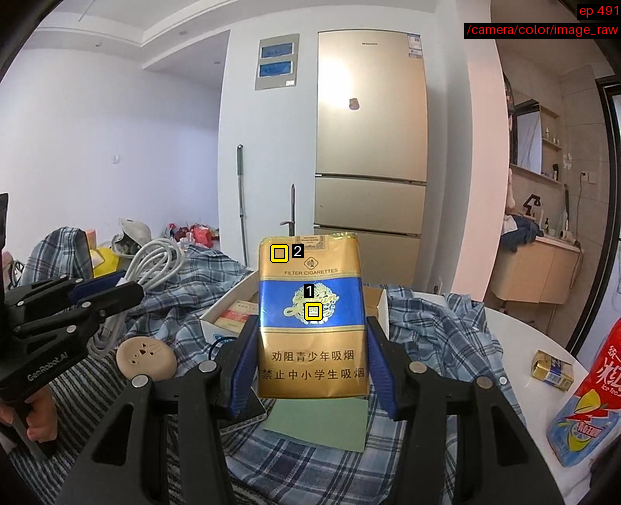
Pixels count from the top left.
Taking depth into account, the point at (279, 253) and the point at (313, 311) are 0.04 m apart.
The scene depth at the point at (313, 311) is 0.11 m.
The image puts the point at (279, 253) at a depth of 0.13 m.
